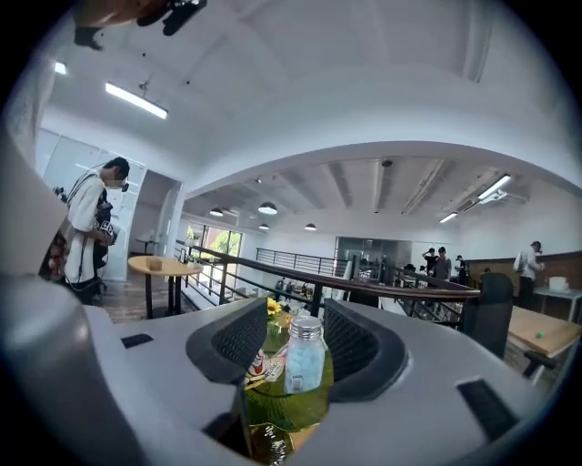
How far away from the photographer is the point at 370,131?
979 mm

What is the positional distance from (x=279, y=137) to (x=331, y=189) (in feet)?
12.919

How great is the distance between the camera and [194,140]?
262.1cm

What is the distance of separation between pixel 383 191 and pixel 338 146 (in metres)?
4.287

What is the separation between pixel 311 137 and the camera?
4.205ft

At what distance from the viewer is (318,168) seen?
3.956 m

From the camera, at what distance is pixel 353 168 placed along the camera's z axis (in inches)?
144.28

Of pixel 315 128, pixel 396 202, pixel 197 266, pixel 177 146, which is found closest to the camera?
pixel 315 128

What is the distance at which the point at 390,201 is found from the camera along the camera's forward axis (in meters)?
4.796

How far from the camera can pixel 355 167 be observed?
3.609 meters

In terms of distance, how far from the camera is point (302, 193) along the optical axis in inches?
219.94

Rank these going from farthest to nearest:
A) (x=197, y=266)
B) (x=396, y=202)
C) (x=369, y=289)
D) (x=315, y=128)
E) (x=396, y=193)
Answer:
1. (x=396, y=202)
2. (x=396, y=193)
3. (x=197, y=266)
4. (x=315, y=128)
5. (x=369, y=289)

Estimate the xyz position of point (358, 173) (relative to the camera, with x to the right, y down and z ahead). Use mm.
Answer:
(2056, -1831, 3814)

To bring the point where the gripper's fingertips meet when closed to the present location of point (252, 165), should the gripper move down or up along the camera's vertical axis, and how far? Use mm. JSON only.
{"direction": "up", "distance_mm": 938}

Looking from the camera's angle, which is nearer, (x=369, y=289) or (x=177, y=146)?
(x=369, y=289)

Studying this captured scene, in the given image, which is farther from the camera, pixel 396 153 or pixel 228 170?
pixel 228 170

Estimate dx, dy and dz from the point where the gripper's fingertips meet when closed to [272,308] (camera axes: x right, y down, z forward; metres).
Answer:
(-0.084, 0.299, 0.476)

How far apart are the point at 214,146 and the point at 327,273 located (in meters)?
6.853

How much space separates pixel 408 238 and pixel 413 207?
1604 mm

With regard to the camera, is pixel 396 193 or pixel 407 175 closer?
pixel 407 175

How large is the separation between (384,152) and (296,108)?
1323 millimetres

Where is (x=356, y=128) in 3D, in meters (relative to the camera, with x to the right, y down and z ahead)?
(0.606, -0.987, 1.053)

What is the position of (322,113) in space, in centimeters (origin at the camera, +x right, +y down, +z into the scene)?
(35.0, -138.6, 128.0)

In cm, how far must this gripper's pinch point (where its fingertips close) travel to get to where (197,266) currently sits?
205.3

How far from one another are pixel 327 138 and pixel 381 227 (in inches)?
235.24

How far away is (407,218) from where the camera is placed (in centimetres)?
519.6

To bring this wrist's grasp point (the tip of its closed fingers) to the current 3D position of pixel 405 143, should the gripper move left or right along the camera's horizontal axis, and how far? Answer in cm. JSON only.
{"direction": "right", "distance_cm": 95.6}
